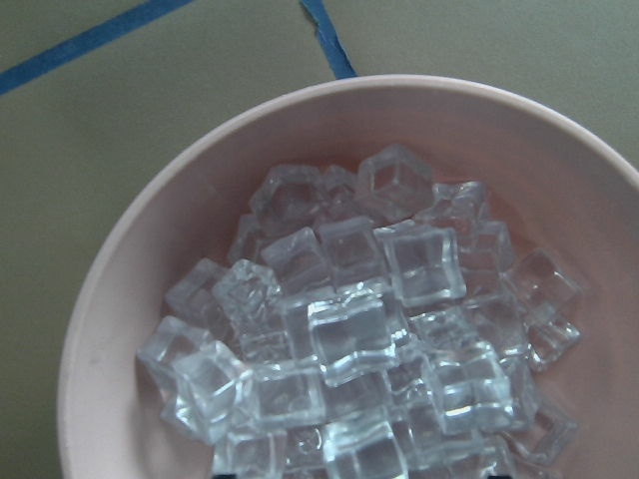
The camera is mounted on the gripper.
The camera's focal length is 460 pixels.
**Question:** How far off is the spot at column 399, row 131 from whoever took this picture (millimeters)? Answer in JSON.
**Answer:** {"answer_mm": 165}

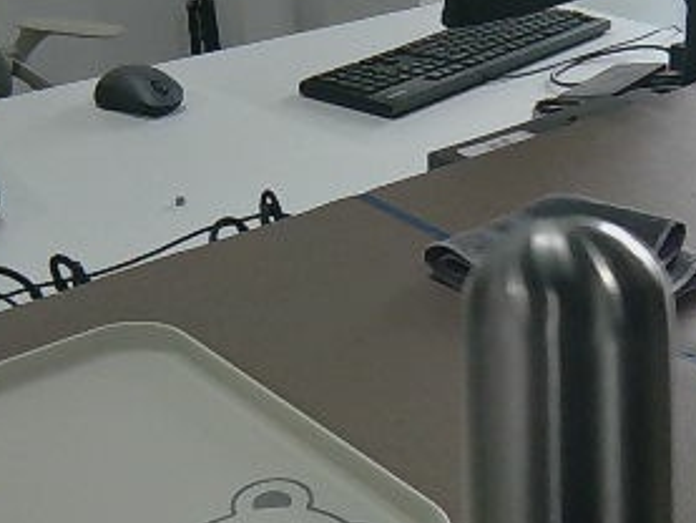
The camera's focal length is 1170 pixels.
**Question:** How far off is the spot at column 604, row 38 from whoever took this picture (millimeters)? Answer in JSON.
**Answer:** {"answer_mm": 1571}

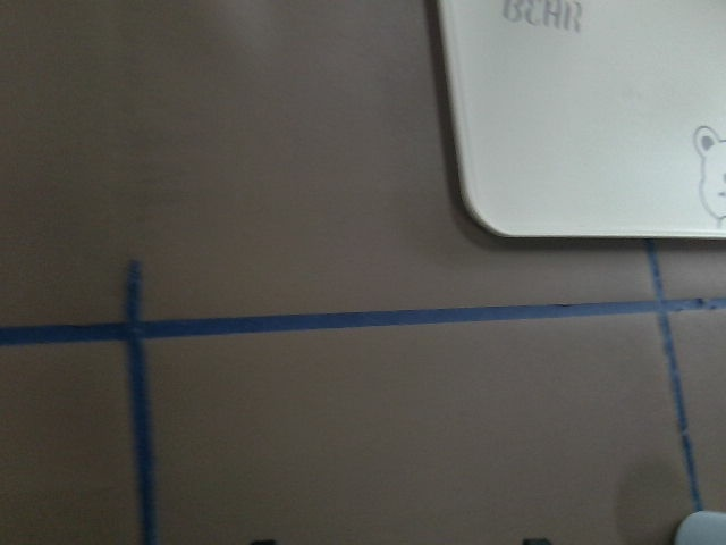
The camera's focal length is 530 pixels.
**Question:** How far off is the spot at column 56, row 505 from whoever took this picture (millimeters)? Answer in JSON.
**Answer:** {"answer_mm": 270}

